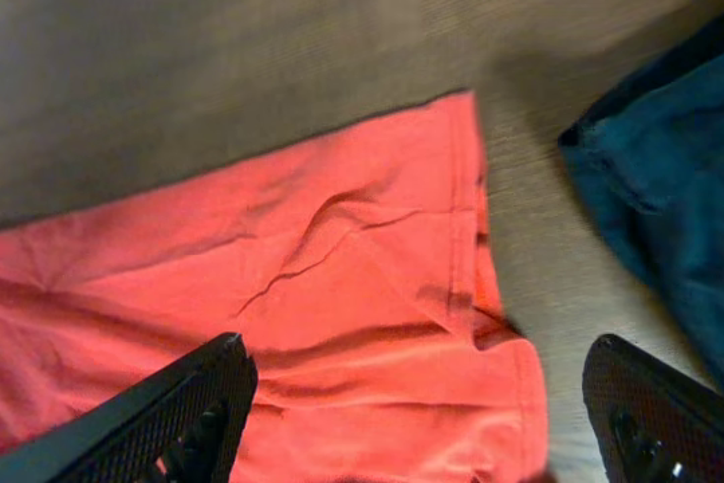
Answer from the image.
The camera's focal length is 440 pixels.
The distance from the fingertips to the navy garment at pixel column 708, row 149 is 16 cm.
